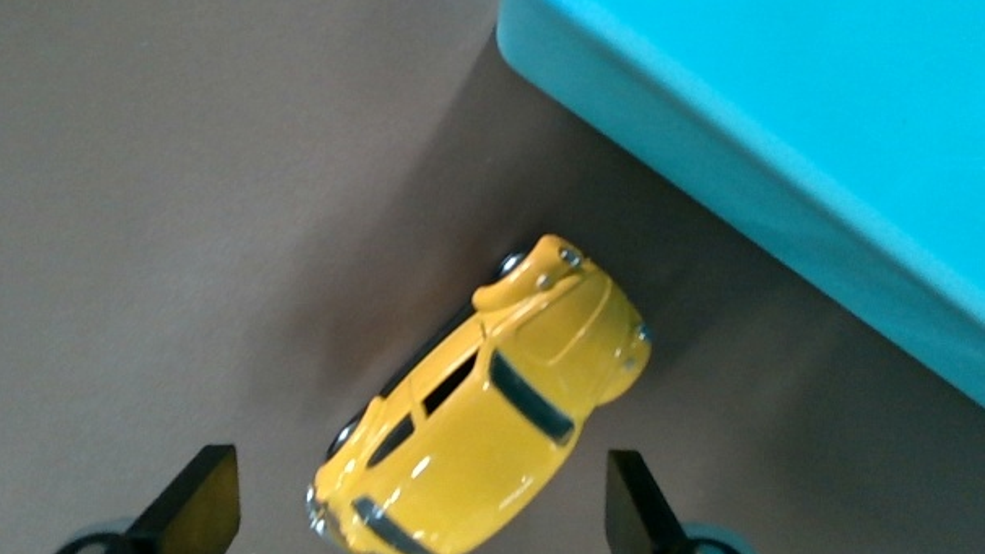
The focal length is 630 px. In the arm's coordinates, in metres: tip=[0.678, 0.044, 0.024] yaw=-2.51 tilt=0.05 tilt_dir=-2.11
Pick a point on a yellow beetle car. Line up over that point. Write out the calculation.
Yellow beetle car: at (481, 411)
Going straight down, the gripper lands at: (427, 463)
Gap right in the image ≈ 0.014 m
Gap up in the image ≈ 0.016 m
Image right, in the arm's axes = (cos(yaw), sin(yaw)) = (cos(-2.51), sin(-2.51)) = (-0.807, -0.590)
Image up, in the arm's axes = (-sin(yaw), cos(yaw)) = (0.590, -0.807)
Move = gap right · image right + gap up · image up = 0.014 · (-0.807, -0.590) + 0.016 · (0.590, -0.807) = (-0.002, -0.021) m
Goal = tip + move = (0.678, 0.044) + (-0.002, -0.021) = (0.676, 0.023) m
Distance to move = √((-0.002)² + (-0.021)²) = 0.021 m
Lined up already (within 0.02 m)? 0.021 ≥ 0.02, so no
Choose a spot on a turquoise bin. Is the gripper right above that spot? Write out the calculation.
Turquoise bin: at (790, 69)
Going straight down, the gripper lands at: (427, 463)
Gap right in the image ≈ 0.108 m
Gap up in the image ≈ 0.105 m
Image right, in the arm's axes = (cos(yaw), sin(yaw)) = (cos(-2.51), sin(-2.51)) = (-0.807, -0.590)
Image up, in the arm's axes = (-sin(yaw), cos(yaw)) = (0.590, -0.807)
Move = gap right · image right + gap up · image up = 0.108 · (-0.807, -0.590) + 0.105 · (0.590, -0.807) = (-0.025, -0.148) m
Goal = tip + move = (0.678, 0.044) + (-0.025, -0.148) = (0.653, -0.104) m
Distance to move = √((-0.025)² + (-0.148)²) = 0.150 m
Lined up (within 0.02 m)? 0.150 ≥ 0.02, so no
